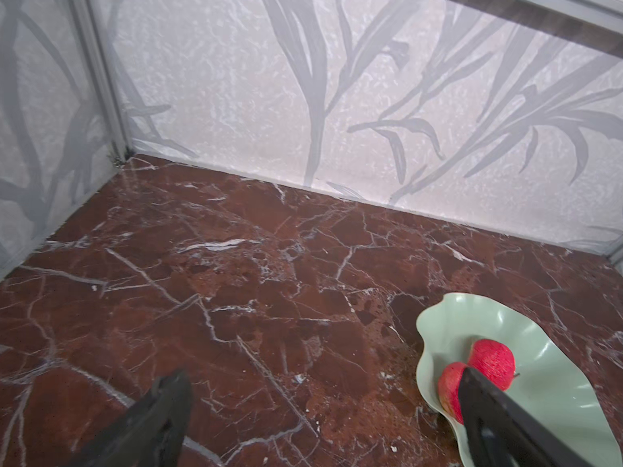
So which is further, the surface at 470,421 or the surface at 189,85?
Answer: the surface at 189,85
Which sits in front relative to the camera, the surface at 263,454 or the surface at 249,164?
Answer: the surface at 263,454
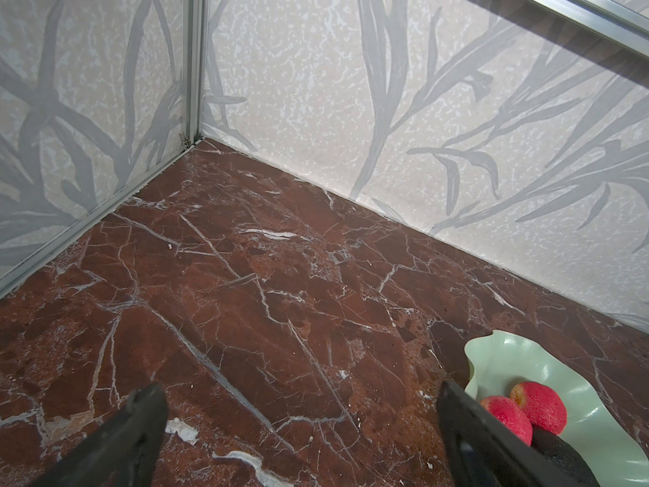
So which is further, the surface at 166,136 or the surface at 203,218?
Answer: the surface at 166,136
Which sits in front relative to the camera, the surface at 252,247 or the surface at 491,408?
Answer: the surface at 491,408
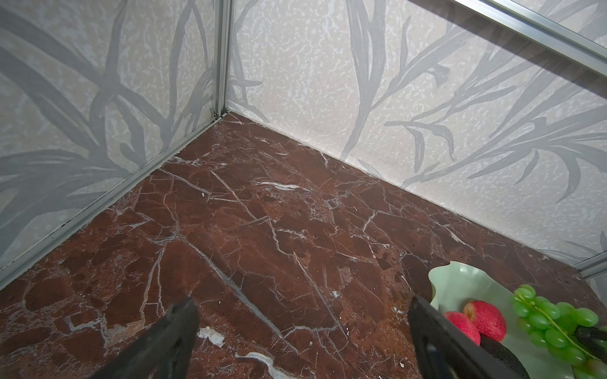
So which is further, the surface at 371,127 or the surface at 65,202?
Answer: the surface at 371,127
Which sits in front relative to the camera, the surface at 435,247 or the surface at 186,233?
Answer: the surface at 186,233
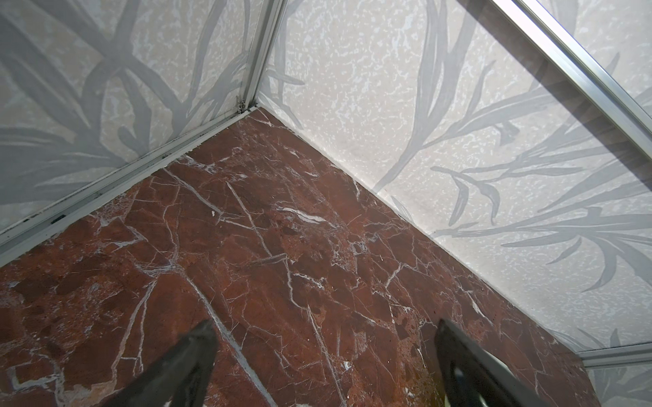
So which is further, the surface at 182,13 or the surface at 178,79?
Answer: the surface at 178,79
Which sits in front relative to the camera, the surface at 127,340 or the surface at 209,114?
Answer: the surface at 127,340
